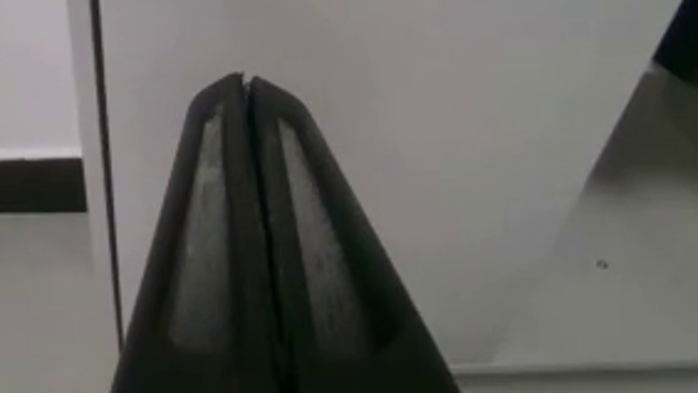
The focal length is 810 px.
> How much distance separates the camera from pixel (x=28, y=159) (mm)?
Around 791 millimetres.
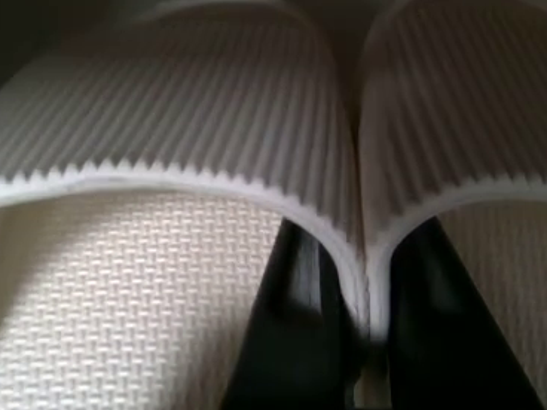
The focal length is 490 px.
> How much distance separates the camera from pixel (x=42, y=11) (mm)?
Around 224 millimetres.
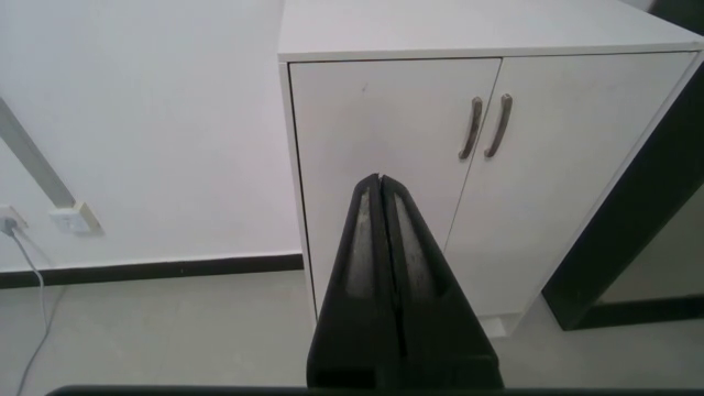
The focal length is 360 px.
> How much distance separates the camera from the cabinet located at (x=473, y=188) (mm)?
Around 626 millimetres.
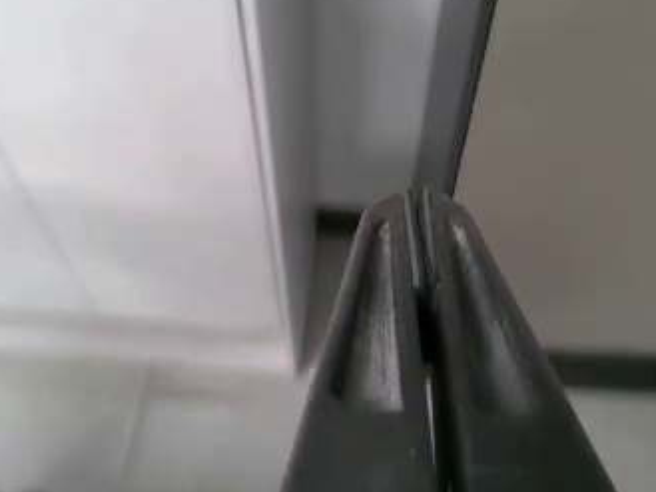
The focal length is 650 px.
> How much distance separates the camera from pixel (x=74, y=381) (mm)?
Around 1081 millimetres.
